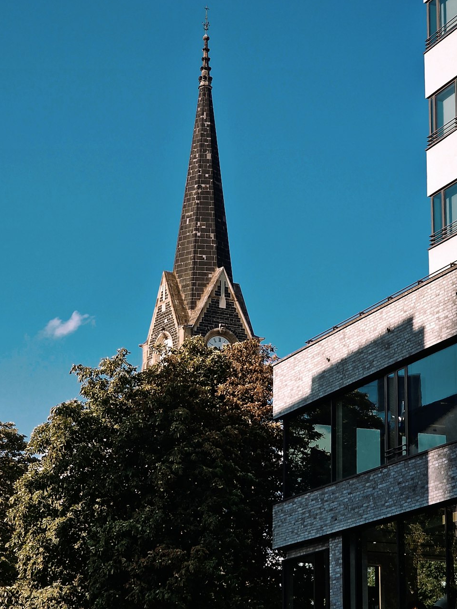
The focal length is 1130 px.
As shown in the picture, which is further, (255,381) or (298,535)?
(255,381)

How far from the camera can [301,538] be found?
1068 inches

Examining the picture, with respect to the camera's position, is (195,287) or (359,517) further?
(195,287)

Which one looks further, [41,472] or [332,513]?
[41,472]

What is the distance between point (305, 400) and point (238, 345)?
1106cm

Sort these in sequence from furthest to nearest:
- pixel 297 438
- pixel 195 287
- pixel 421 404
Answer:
pixel 195 287
pixel 297 438
pixel 421 404

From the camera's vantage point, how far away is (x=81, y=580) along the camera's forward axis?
32.5 metres

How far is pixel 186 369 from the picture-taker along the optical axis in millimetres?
36465

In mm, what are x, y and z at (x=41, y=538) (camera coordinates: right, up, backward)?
(-5375, -6748, -32490)

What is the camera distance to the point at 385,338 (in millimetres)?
25150

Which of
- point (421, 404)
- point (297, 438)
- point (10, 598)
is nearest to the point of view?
point (421, 404)

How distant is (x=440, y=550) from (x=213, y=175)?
184 ft

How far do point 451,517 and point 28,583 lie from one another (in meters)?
15.9

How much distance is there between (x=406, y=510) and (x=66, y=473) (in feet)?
44.0

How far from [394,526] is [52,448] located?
519 inches

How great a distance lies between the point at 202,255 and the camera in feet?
241

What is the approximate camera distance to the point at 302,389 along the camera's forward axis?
28555 millimetres

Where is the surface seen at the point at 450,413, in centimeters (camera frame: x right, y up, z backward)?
(441, -217, -2243)

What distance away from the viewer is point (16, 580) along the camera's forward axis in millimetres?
38017

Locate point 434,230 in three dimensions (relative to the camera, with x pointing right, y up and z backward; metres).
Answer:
(5.51, 1.97, -30.19)

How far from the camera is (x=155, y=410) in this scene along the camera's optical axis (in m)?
33.4

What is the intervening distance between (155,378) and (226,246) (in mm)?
39472

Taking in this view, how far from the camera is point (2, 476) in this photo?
1719 inches
